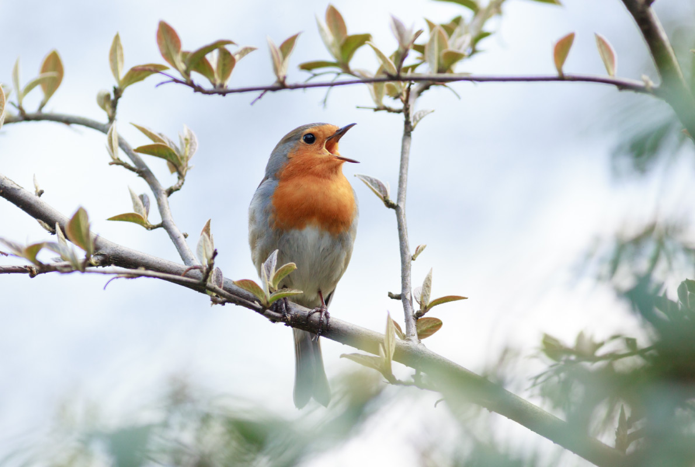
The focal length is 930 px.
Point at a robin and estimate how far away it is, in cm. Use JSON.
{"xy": [307, 233], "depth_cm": 49.6}
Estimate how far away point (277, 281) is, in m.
0.320
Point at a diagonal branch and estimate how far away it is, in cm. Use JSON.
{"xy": [139, 167], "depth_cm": 38.1}
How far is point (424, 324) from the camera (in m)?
0.328
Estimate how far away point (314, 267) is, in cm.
50.8
